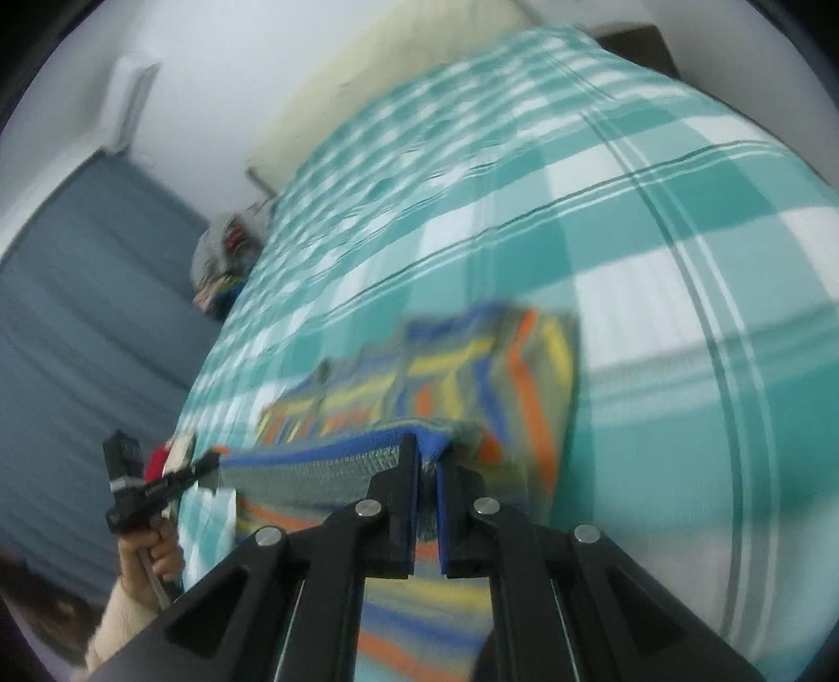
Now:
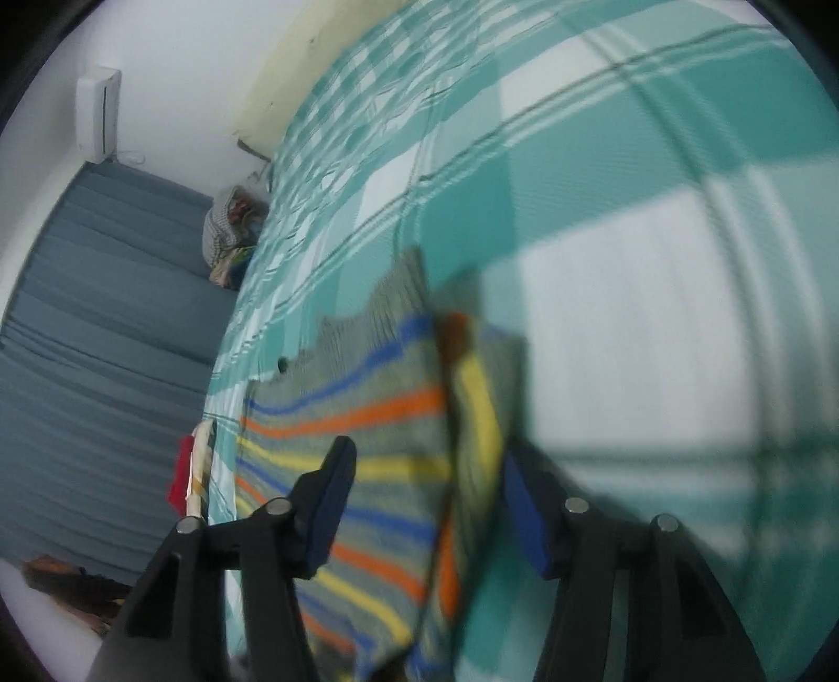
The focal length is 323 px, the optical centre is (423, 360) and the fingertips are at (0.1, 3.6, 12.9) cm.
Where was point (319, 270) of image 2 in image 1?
[374, 289]
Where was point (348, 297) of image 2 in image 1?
[422, 305]
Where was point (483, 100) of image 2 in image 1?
[532, 180]
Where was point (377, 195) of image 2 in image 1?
[440, 236]
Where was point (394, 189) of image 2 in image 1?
[459, 233]
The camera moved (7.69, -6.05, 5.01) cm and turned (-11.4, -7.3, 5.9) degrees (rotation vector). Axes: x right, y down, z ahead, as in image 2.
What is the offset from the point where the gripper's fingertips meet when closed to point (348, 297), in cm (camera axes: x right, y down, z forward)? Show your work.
Same point in image 1: (422, 305)
Lens distortion: small
With the camera's turn undone = (422, 305) rotated by (11.4, 7.3, -5.9) degrees = (455, 233)
Disparity in x = 455 - 348 = 107 px
Pixels from centre = 455 - 423 = 32 px
Depth = (focal length × move right - pixels from centre × move ahead) / disparity = (323 × 7.69 - 32 × 5.01) / 107 = (2483.87 - 160.32) / 107 = 2323.55 / 107 = 21.7 cm
Right of the camera ≈ -5.2 cm
Down from the camera ≈ -4.3 cm
From the fingertips = (right, down, depth) - fingertips = (-5.2, -4.3, 21.7) - (0.1, 3.6, 12.9) = (-5.3, -7.9, 8.8) cm
Between the fingers? no
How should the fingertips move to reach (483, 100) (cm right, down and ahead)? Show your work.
Same point in image 1: (532, 180)
Lens distortion: too large to triangulate
Depth by eye ≈ 16.0 cm
Right of the camera ≈ 4.0 cm
Down from the camera ≈ -17.2 cm
From the fingertips = (right, down, depth) - fingertips = (4.0, -17.2, 16.0) - (0.1, 3.6, 12.9) = (3.9, -20.8, 3.1) cm
Between the fingers? no
